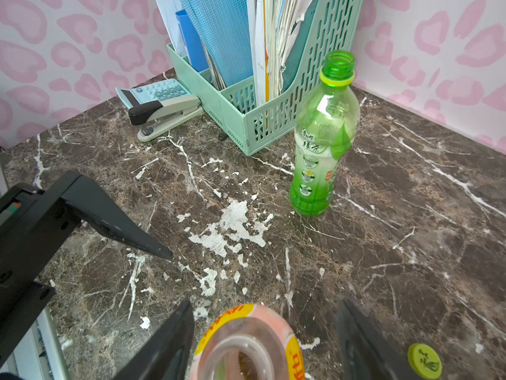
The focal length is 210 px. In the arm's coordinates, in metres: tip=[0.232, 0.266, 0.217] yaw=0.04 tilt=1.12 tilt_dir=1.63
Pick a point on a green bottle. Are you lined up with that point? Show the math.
Green bottle: at (328, 111)
Where the gripper would land if lowered vertically: (271, 345)
Error right in the picture ≈ 0.060 m
Error up in the picture ≈ 0.164 m
Picture right, in the arm's axes = (cos(yaw), sin(yaw)) = (cos(0.04), sin(0.04)) = (0.999, 0.040)
Picture up, in the arm's axes = (-sin(yaw), cos(yaw)) = (-0.040, 0.999)
Move = error right * picture right + error up * picture up = 0.060 * (0.999, 0.040) + 0.164 * (-0.040, 0.999) = (0.053, 0.166) m
Goal = tip + move = (0.232, 0.266) + (0.053, 0.166) = (0.285, 0.432) m
Distance to move = sqrt(0.053^2 + 0.166^2) = 0.174 m
Lined up (within 0.02 m)? 0.174 >= 0.02, so no
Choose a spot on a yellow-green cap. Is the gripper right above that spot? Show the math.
Yellow-green cap: at (423, 358)
Where the gripper would land if lowered vertically: (271, 345)
Error right in the picture ≈ 0.172 m
Error up in the picture ≈ -0.011 m
Picture right, in the arm's axes = (cos(yaw), sin(yaw)) = (cos(0.04), sin(0.04)) = (0.999, 0.040)
Picture up, in the arm's axes = (-sin(yaw), cos(yaw)) = (-0.040, 0.999)
Move = error right * picture right + error up * picture up = 0.172 * (0.999, 0.040) + (-0.011) * (-0.040, 0.999) = (0.172, -0.004) m
Goal = tip + move = (0.232, 0.266) + (0.172, -0.004) = (0.404, 0.262) m
Distance to move = sqrt(0.172^2 + (-0.004)^2) = 0.172 m
Lined up (within 0.02 m)? 0.172 >= 0.02, so no
